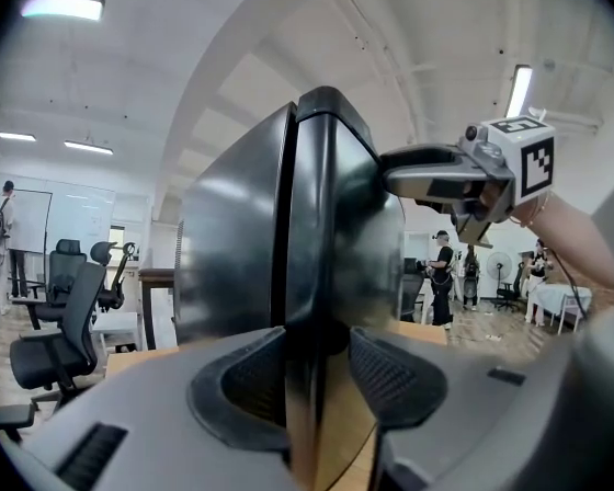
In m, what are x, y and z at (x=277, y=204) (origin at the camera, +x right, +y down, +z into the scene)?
(-0.021, -0.029, 0.116)

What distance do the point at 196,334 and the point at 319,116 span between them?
0.929 feet

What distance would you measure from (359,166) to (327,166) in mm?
36

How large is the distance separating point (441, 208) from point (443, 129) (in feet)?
12.16

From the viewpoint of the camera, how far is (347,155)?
11.2 cm

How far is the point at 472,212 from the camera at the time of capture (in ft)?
0.49

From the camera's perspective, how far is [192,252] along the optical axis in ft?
0.68

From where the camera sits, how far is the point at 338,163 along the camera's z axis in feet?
0.35

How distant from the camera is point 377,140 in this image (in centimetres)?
310.7

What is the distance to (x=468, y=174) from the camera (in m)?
0.11

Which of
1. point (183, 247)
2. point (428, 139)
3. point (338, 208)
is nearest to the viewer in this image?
point (338, 208)

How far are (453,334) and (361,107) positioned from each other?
162.99 inches

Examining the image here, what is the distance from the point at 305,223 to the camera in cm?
10.6

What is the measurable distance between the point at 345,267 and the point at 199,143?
515.2cm

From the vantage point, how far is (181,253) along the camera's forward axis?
279 millimetres

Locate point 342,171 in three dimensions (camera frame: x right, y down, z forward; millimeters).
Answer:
(24, -52, 108)

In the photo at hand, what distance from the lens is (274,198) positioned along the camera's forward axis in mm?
117

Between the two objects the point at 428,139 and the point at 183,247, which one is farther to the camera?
the point at 428,139

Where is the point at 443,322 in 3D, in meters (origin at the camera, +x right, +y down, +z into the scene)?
(2.322, 1.345, 2.162)

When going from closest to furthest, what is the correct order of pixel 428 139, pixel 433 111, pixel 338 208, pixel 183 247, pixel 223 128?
pixel 338 208 → pixel 183 247 → pixel 433 111 → pixel 428 139 → pixel 223 128

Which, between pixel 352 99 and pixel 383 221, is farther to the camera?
pixel 352 99

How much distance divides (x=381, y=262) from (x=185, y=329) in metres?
0.32
